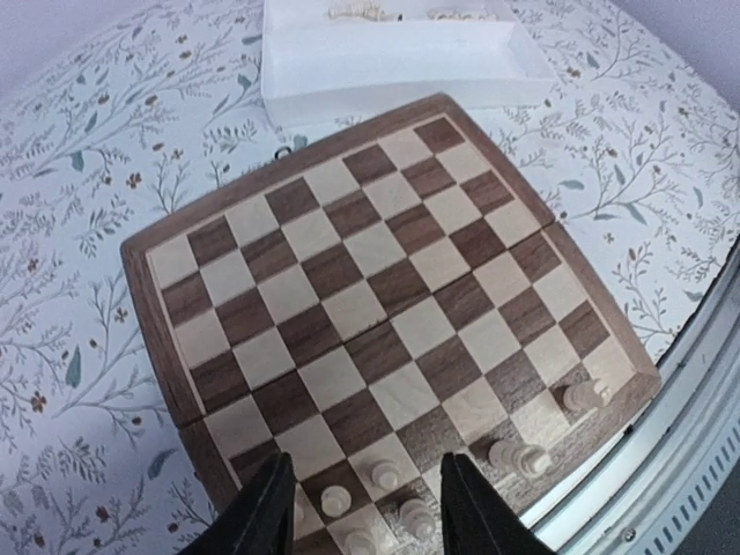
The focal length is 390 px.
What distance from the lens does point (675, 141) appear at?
330 millimetres

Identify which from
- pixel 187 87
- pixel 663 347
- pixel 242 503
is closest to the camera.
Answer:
pixel 242 503

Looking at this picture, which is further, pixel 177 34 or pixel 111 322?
pixel 177 34

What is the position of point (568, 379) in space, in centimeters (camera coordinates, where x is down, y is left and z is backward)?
(6.7, -12.5, -21.7)

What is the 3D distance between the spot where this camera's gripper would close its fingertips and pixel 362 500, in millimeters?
125

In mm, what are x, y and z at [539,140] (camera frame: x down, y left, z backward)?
(-118, -155, -318)

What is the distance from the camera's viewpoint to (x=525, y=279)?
0.792 feet

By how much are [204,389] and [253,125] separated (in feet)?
0.740

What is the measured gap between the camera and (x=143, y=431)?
227 millimetres

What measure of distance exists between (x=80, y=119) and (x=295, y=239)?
32.2cm

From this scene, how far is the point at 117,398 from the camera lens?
0.234 meters

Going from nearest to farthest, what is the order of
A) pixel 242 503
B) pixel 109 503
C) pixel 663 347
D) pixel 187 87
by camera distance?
pixel 242 503, pixel 109 503, pixel 663 347, pixel 187 87

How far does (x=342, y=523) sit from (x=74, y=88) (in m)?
0.534

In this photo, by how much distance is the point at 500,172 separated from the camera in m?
0.272

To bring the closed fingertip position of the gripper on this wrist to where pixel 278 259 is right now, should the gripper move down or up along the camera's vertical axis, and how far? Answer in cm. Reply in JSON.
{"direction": "up", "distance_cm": 6.0}

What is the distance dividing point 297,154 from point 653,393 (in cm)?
30.7

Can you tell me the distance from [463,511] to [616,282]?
0.267 meters

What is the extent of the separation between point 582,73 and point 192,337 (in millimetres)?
459

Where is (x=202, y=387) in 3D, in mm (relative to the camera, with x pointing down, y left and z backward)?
(69, 98, -215)

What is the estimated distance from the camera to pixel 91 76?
366mm

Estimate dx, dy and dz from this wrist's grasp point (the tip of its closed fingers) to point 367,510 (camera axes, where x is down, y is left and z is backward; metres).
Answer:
(0.080, 0.000, -0.098)

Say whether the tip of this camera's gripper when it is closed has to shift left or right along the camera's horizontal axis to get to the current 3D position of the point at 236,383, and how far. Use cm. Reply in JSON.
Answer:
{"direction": "left", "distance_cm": 7.7}

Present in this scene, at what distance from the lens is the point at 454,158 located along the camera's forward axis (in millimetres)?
277

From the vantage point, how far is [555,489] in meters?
0.212

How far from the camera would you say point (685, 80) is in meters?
0.378

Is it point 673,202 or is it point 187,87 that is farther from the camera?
point 187,87

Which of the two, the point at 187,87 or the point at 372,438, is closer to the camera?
the point at 372,438
